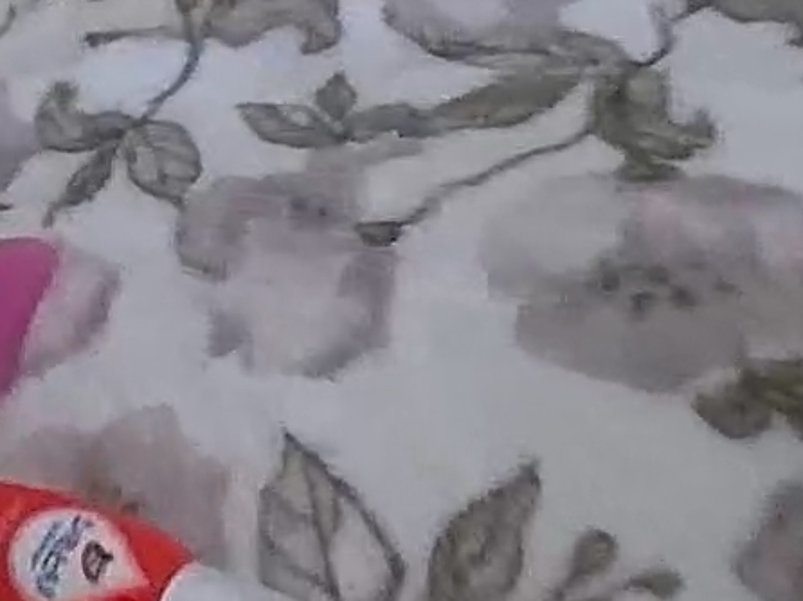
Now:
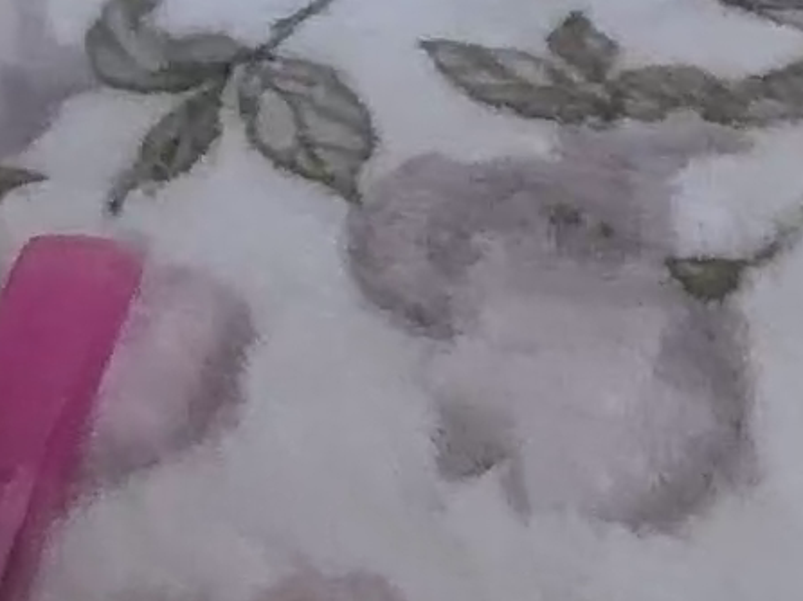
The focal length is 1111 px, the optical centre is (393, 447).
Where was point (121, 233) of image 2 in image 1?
[49, 235]
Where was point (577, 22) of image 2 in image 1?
[337, 80]
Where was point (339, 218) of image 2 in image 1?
[171, 217]
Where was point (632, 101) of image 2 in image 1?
[357, 130]
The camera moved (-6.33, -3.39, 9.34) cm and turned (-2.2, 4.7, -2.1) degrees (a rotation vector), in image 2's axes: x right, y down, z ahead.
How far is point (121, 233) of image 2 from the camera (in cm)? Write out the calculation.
Same point in image 1: (49, 235)
Lens distortion: too large to triangulate
Estimated depth ≈ 16.1 cm
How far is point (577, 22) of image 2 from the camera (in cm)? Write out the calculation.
Same point in image 1: (337, 80)
Lens distortion: too large to triangulate
Estimated depth ≈ 17.1 cm
